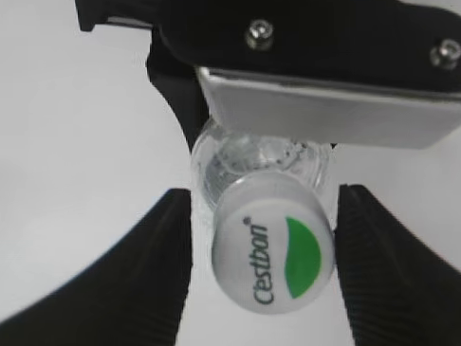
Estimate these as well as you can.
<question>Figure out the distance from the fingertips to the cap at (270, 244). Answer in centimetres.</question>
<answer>0.9cm</answer>
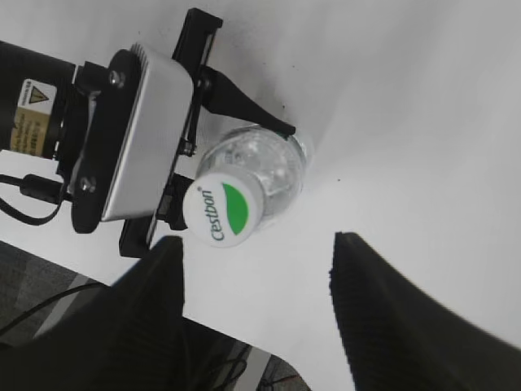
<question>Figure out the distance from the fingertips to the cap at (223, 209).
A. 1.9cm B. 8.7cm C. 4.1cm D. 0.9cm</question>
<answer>C. 4.1cm</answer>
